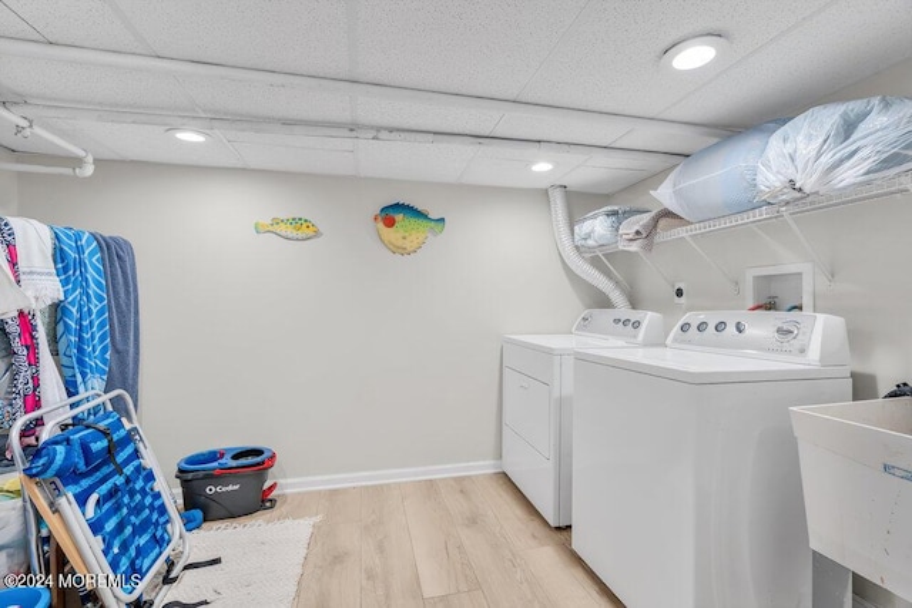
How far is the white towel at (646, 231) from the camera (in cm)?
212.9
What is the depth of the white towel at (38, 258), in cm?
164.8
